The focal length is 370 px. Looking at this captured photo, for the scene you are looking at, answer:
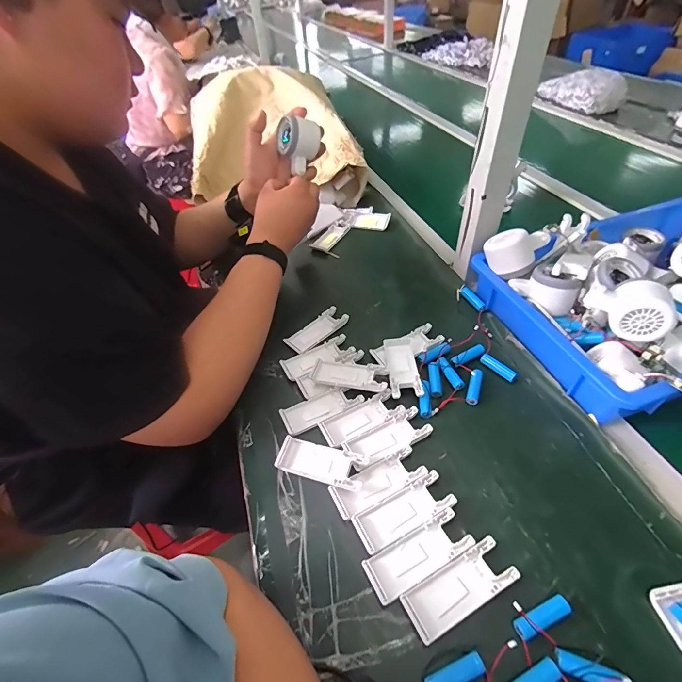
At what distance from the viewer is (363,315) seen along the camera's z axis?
59.5 centimetres

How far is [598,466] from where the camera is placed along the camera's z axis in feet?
1.345

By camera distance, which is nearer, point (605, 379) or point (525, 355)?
point (605, 379)

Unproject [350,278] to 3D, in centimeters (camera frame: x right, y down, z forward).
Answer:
(1.6, -11.3, 66.7)

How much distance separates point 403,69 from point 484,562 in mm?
2202

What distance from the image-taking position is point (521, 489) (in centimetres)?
40.4

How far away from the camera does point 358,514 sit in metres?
0.390

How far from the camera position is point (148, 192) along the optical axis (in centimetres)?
64.3

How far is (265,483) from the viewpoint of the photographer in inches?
16.69

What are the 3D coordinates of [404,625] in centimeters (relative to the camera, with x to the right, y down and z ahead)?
(5.5, 25.0, 32.8)

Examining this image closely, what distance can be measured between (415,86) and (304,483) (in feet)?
7.290

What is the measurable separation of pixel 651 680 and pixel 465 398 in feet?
0.902

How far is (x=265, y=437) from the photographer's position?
0.461m

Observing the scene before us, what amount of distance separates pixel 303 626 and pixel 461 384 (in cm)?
31.4

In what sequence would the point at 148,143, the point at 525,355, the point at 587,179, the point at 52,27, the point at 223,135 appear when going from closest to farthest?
1. the point at 52,27
2. the point at 525,355
3. the point at 223,135
4. the point at 587,179
5. the point at 148,143

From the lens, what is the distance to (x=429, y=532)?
14.78 inches

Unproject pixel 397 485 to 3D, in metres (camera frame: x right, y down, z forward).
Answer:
(0.061, 0.159, 0.410)

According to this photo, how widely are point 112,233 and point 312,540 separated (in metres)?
0.437

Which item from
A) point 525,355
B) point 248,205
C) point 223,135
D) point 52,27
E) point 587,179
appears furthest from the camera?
point 587,179

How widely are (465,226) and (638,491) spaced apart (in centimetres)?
38.9

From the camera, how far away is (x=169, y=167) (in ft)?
4.614

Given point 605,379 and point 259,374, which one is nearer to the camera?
point 605,379

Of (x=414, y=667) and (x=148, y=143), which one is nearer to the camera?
(x=414, y=667)
